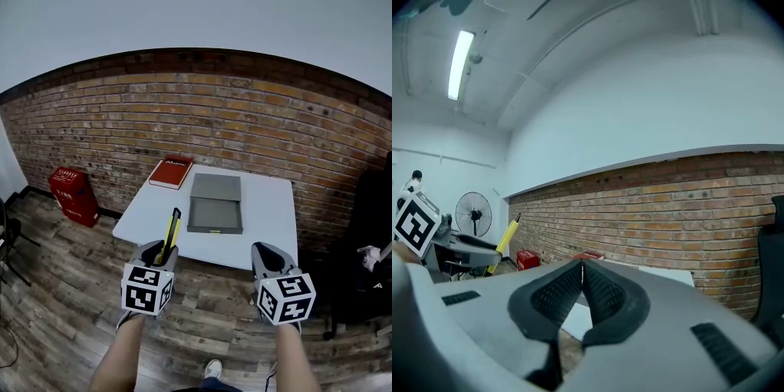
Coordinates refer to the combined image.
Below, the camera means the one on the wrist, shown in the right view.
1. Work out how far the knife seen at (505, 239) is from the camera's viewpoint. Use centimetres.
20.4 centimetres
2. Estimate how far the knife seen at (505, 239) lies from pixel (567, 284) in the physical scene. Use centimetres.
19.7 centimetres
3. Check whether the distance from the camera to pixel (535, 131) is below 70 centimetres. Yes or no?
no
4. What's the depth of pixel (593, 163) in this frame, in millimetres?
787 millimetres
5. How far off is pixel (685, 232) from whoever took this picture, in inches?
20.9 inches
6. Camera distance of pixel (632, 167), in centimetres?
75.9 centimetres
